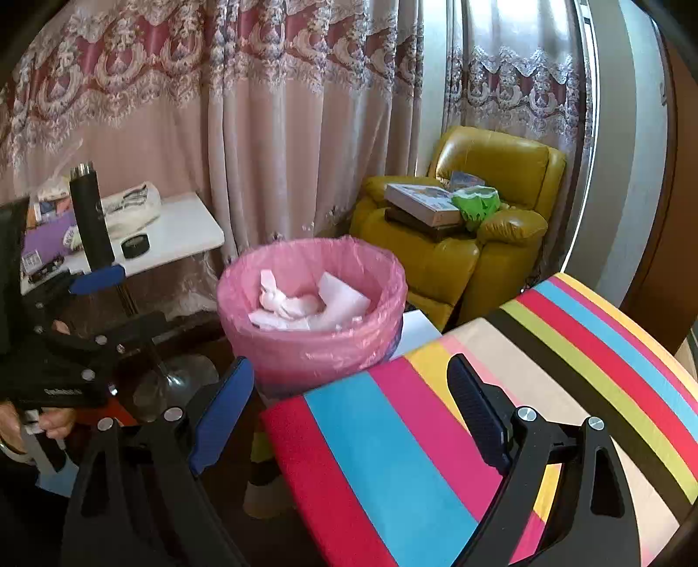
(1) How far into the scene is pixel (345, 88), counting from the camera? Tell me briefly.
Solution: It's roughly 107.4 centimeters from the lens.
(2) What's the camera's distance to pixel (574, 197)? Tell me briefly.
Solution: Depth: 114.1 centimeters.
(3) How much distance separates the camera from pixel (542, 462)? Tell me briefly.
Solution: Around 4.7 centimeters.
